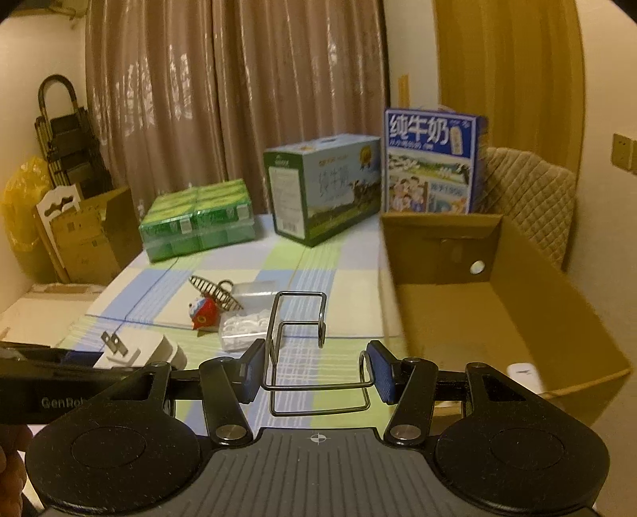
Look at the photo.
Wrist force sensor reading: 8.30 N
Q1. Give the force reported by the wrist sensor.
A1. 8.30 N

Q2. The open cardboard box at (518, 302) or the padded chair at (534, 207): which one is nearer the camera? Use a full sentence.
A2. For the open cardboard box at (518, 302) versus the padded chair at (534, 207), closer to the camera is the open cardboard box.

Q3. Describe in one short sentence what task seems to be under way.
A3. A gripper is handling an item at a table, possibly to sort or pack things.

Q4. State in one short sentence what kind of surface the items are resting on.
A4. The items rest on a table with a plaid cloth in blue, green and white.

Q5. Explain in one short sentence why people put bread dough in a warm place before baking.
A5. Warmth helps the yeast work faster so the dough rises.

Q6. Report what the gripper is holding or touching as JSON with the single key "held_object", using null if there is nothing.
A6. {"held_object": "bent metal wire frame"}

